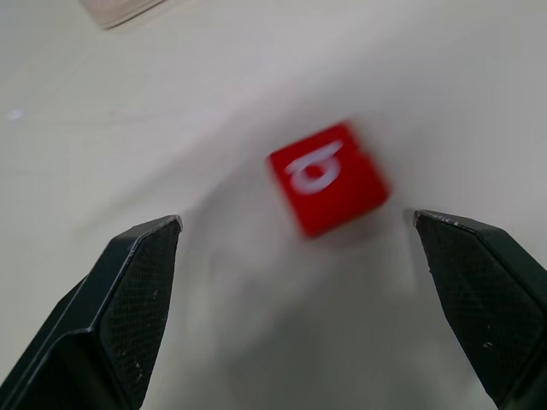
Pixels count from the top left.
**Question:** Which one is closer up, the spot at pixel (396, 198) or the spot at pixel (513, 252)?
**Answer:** spot at pixel (513, 252)

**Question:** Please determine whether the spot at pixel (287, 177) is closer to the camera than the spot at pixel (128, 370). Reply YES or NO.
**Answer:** NO

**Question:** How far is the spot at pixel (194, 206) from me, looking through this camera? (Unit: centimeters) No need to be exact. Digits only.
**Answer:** 11

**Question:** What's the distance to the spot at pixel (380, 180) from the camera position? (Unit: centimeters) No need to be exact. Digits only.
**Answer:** 10

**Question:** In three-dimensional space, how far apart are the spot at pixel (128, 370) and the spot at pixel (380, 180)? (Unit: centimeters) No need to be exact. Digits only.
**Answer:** 8

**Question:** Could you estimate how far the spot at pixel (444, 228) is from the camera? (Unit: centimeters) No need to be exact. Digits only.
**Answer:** 8

